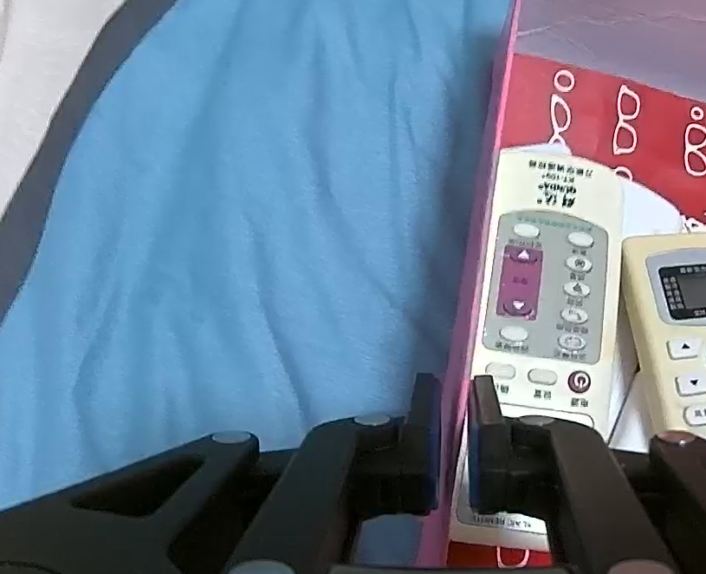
Question: Let me check the distance from the spot at pixel (559, 350) to the spot at pixel (611, 211). Use cm. Digits only.
Answer: 5.7

Question: Which is nearer to the camera, would you say: the spot at pixel (111, 456) or the spot at pixel (132, 71)?
Answer: spot at pixel (111, 456)

Question: Say the depth of the spot at pixel (611, 211). Use cm. Digits only.
Answer: 22.2

